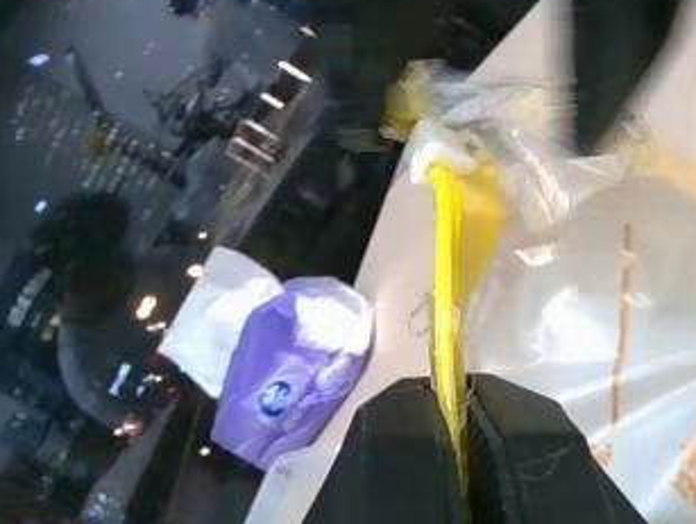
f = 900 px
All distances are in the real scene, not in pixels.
Between the spot at pixel <307, 429> and the spot at pixel <508, 425>, how far is it? Roughly is fine. Answer in a sentence.
Answer: The segment joining the spot at pixel <508, 425> and the spot at pixel <307, 429> has a length of 20 inches.
Work out how far the bag at <633, 355> is from the camera's viewpoint. Roughly is fine. Answer in a sentence.
Answer: In camera coordinates, the bag at <633, 355> has a depth of 5 inches.
The spot at pixel <393, 91> or the spot at pixel <307, 429>, which one's closer? Answer in a sentence.
Answer: Between the spot at pixel <307, 429> and the spot at pixel <393, 91>, the one that comes first in depth is the spot at pixel <393, 91>.
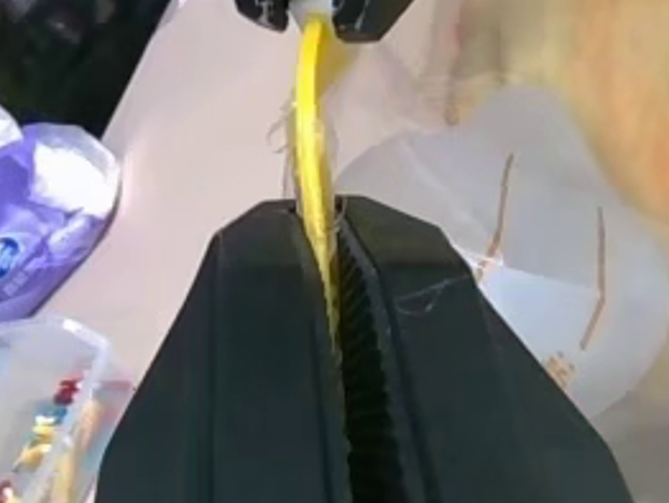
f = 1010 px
Between the spot at pixel <320, 16> and the spot at pixel <266, 330>, how far is it? Roughly is fine. Answer in a sentence.
Answer: The segment joining the spot at pixel <266, 330> and the spot at pixel <320, 16> has a length of 2 inches.
Work out how far the spot at pixel <180, 376> is from the camera's viewpoint. Roughly is fine. Answer in a sentence.
Answer: In camera coordinates, the spot at pixel <180, 376> has a depth of 3 inches.
The spot at pixel <266, 330> or the spot at pixel <85, 289>, which one's closer? Answer in a sentence.
Answer: Between the spot at pixel <85, 289> and the spot at pixel <266, 330>, the one that comes first in depth is the spot at pixel <266, 330>.
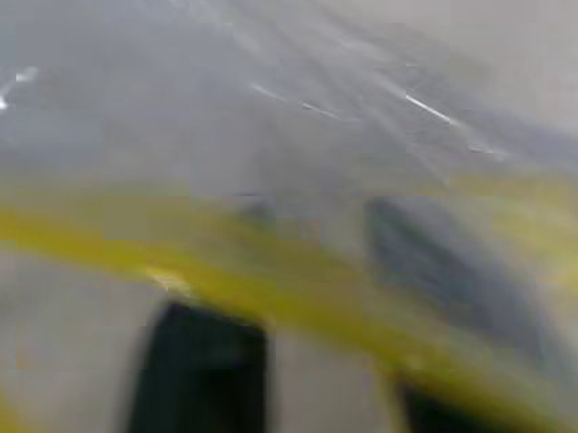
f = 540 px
Between the spot at pixel <261, 345> and the spot at pixel <92, 195>, how far is it? Roughly is fine. Answer in a sentence.
Answer: The segment joining the spot at pixel <92, 195> and the spot at pixel <261, 345> has a length of 3 inches.
Work out how far the spot at pixel <523, 80> is from the camera's viewpoint. Roughly is fine. Answer in a sentence.
Answer: In camera coordinates, the spot at pixel <523, 80> has a depth of 8 inches.
The spot at pixel <261, 345> or the spot at pixel <92, 195>, which one's closer? Answer in a sentence.
Answer: Between the spot at pixel <92, 195> and the spot at pixel <261, 345>, the one that comes first in depth is the spot at pixel <261, 345>.
